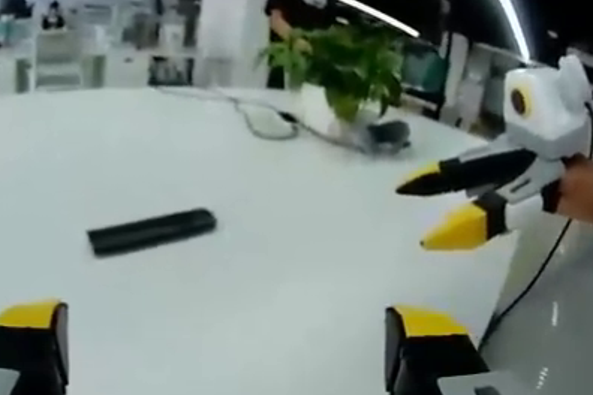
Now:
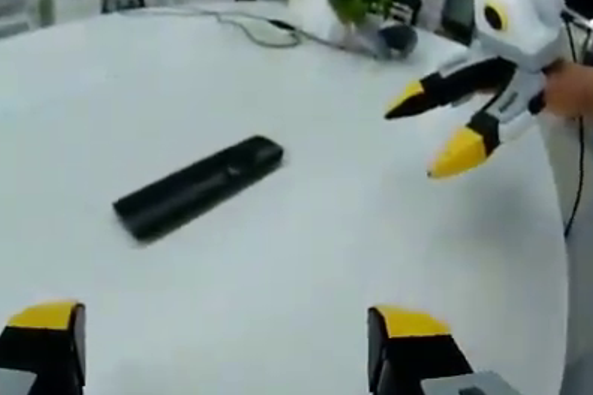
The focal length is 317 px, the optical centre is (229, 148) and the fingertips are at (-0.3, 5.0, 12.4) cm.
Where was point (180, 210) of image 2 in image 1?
[134, 243]
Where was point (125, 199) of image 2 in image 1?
[99, 230]
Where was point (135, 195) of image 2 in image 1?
[105, 229]
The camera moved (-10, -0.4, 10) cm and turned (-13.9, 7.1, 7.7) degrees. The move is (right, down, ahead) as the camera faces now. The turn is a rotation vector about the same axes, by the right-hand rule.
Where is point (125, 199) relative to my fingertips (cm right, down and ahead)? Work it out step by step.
Match in image 1: (99, 230)
Lens distortion: too large to triangulate
Depth ≈ 21.2 cm
Right of the camera ≈ -7.3 cm
Down from the camera ≈ 3.6 cm
From the fingertips = (right, down, depth) - fingertips = (-7.3, 3.6, 21.2) - (-0.3, 5.0, 12.4) = (-7.0, -1.4, 8.8) cm
Would the fingertips close on that exact spot? no
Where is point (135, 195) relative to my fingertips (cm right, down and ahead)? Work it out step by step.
Match in image 1: (105, 229)
Lens distortion: too large to triangulate
Depth ≈ 21.6 cm
Right of the camera ≈ -6.7 cm
Down from the camera ≈ 3.3 cm
From the fingertips = (right, down, depth) - fingertips = (-6.7, 3.3, 21.6) - (-0.3, 5.0, 12.4) = (-6.4, -1.7, 9.2) cm
Would the fingertips close on that exact spot? no
